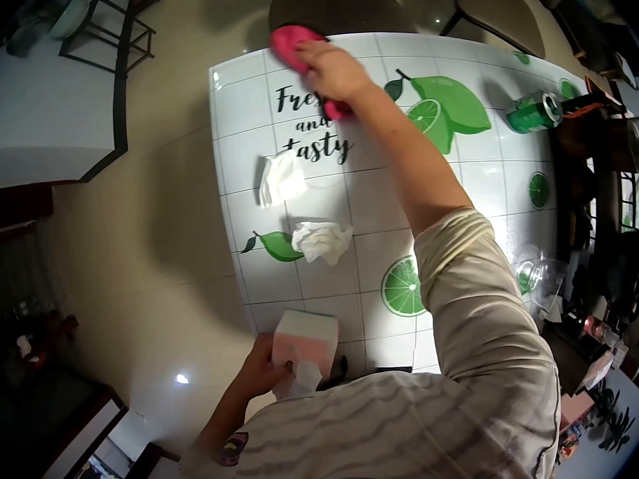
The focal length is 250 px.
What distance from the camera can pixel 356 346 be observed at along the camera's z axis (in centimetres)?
43.2

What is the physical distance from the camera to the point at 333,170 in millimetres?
370

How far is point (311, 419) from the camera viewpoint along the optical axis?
22.2 centimetres

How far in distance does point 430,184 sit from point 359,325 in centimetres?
28.7

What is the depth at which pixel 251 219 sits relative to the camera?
39.6 cm

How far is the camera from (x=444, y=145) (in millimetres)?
344

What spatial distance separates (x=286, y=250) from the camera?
40.3cm

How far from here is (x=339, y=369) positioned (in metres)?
0.437

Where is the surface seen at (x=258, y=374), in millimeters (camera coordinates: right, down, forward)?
(-96, 214, 339)

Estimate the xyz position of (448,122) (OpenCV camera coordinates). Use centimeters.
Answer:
(21.4, -19.4, 33.5)

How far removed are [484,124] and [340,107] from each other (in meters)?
0.261

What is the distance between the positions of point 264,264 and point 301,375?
193mm

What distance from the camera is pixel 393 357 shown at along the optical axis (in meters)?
0.429

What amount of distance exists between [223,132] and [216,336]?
1.770 m

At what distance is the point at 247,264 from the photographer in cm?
41.0

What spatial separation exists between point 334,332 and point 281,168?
267 millimetres

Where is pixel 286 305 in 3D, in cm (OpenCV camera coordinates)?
(-5.9, 11.7, 42.3)
